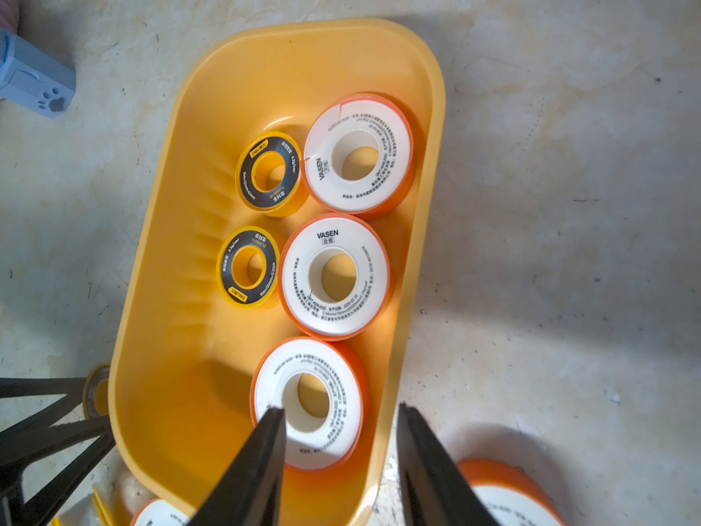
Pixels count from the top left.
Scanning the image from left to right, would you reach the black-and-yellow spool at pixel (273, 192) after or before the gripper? Before.
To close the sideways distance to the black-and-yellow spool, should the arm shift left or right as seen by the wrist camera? Left.
